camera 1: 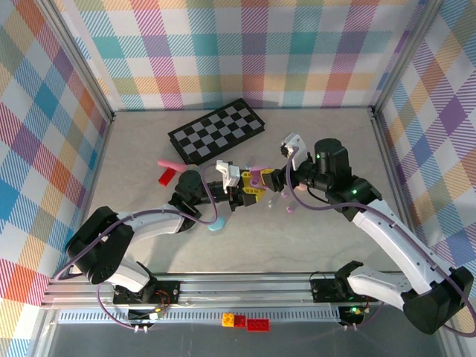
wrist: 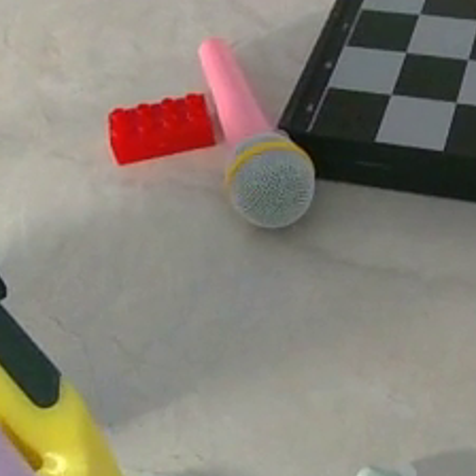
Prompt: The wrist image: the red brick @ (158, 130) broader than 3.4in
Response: no

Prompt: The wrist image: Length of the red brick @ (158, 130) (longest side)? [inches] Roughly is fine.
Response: 3in

